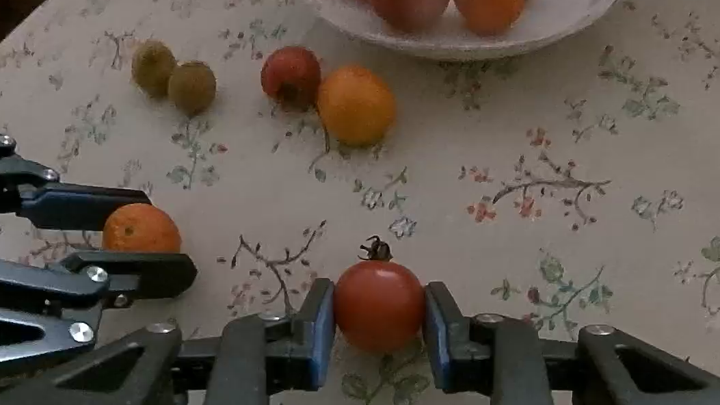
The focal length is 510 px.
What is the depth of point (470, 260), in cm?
18.3
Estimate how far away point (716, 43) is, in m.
0.23
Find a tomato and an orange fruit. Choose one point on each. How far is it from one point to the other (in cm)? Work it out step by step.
Tomato: at (377, 297), depth ≈ 13.5 cm
Orange fruit: at (354, 99), depth ≈ 20.9 cm
Offset across the image ≈ 6.4 cm
Depth offset = 20.9 - 13.5 = 7.4 cm
Straight-line distance = √(offset across the image² + depth offset²) = √(6.4² + 7.4²) = 9.8 cm
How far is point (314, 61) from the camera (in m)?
0.24
